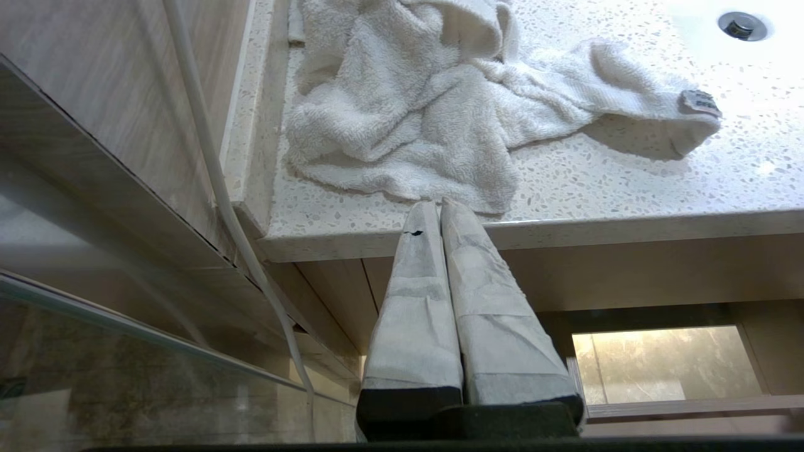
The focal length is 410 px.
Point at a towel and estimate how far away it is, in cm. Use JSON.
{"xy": [425, 99], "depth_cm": 25.7}
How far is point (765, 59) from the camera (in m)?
0.320
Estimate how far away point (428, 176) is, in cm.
25.8
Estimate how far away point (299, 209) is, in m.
0.256
